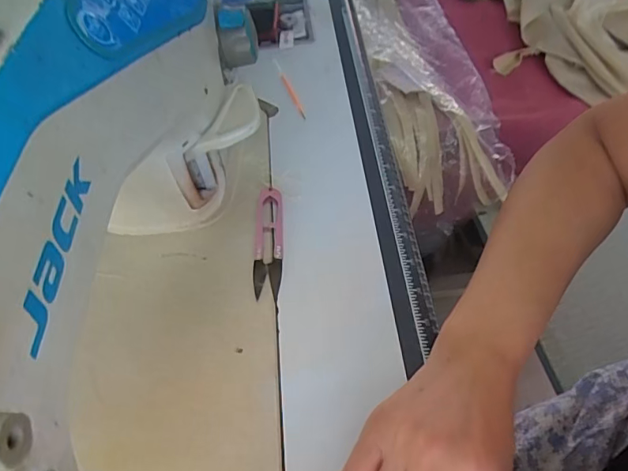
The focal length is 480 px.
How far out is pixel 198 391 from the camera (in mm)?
320

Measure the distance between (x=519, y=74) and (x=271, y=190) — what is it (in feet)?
1.80

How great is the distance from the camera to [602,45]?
728 mm

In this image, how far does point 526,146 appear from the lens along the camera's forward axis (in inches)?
27.43

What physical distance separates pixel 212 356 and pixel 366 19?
2.087ft

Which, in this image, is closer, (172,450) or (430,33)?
(172,450)

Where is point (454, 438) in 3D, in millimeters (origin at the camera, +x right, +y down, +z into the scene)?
(66, 96, 221)

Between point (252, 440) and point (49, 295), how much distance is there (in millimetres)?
170

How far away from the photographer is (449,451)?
0.22m

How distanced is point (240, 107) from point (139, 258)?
0.15m

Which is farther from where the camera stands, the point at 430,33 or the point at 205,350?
the point at 430,33

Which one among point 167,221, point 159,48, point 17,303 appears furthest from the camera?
point 167,221

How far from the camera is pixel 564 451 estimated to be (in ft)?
1.26

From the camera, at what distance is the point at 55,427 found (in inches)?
6.44

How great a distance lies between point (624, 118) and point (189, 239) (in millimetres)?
326

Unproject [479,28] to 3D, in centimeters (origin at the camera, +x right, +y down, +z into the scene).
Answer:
(28.1, -35.0, 79.1)

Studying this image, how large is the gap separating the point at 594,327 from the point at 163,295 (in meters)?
0.51

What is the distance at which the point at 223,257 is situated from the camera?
377mm

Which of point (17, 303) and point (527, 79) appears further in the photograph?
point (527, 79)

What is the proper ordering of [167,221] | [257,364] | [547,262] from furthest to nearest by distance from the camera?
[167,221] → [257,364] → [547,262]

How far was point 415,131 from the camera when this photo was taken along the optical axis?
2.229ft

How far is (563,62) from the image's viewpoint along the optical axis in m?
0.73

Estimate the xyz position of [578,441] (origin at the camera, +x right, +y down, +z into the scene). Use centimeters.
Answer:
(22.0, 17.1, 38.2)
